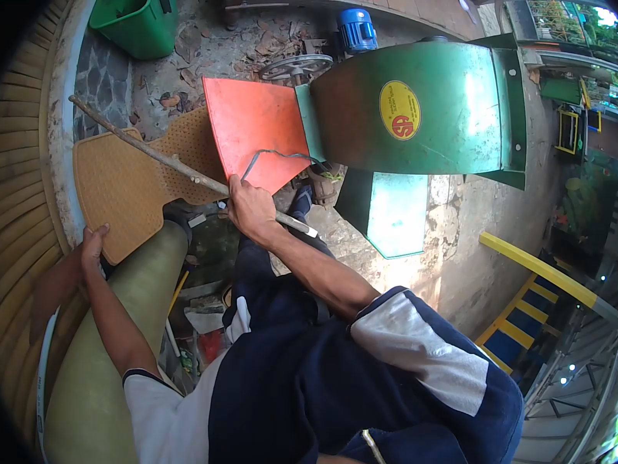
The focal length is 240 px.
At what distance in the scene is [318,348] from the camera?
0.297 meters

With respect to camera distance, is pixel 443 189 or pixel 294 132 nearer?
pixel 294 132

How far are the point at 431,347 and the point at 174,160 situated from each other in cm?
51.1

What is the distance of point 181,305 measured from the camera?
3.740 ft

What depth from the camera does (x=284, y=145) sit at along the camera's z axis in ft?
1.708

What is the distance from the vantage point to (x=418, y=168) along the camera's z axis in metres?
0.320

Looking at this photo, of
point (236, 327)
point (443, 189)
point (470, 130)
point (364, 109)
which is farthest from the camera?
point (443, 189)

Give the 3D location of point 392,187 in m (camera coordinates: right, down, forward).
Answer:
(0.184, -0.099, 0.496)

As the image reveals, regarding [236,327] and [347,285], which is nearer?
[347,285]

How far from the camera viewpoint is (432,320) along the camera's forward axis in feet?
0.904

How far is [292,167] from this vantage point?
54.6 centimetres

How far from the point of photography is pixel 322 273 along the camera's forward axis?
41.3 centimetres

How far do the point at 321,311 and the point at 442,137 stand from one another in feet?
1.110

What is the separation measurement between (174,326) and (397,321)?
52.99 inches

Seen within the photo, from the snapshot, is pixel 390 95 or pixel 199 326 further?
pixel 199 326

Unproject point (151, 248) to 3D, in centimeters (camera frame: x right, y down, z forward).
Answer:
(-58.4, 5.5, 73.3)

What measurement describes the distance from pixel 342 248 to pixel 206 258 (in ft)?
2.983

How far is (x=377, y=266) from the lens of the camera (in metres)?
1.862

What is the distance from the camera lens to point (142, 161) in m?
0.656

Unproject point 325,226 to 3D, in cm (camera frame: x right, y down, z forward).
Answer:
(10.8, -3.9, 153.3)

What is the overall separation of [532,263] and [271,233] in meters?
2.609

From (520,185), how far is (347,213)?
1.390 ft

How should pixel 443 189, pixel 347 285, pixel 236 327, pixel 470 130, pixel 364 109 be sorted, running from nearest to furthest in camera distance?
pixel 470 130
pixel 364 109
pixel 347 285
pixel 236 327
pixel 443 189
